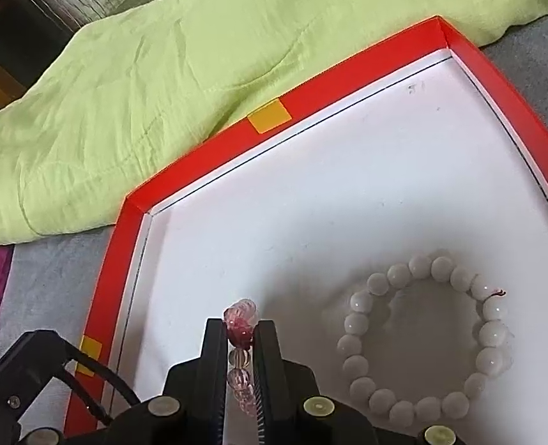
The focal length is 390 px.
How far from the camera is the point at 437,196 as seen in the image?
0.548 ft

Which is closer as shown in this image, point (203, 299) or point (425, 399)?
point (425, 399)

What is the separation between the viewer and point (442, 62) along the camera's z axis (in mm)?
209

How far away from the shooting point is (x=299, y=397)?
86 millimetres

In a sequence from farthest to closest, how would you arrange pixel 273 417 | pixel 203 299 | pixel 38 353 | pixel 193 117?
pixel 193 117 > pixel 203 299 > pixel 38 353 > pixel 273 417

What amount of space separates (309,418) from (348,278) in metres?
0.101

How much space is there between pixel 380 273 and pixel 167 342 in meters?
0.131

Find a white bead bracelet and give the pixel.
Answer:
[424, 346]

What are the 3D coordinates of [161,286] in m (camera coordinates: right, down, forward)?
(-0.074, 0.043, 0.251)

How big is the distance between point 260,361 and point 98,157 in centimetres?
26.4

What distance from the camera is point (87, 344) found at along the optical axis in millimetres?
222

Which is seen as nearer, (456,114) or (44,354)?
(44,354)

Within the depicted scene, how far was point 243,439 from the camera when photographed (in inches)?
5.88

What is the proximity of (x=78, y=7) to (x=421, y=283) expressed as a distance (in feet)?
3.187

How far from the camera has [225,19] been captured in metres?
0.265

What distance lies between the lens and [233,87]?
0.856ft

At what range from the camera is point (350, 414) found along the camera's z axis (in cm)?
7.7

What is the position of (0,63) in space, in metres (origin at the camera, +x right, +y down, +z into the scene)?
(-0.622, -0.376, 0.691)

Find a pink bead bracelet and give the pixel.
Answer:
(240, 355)
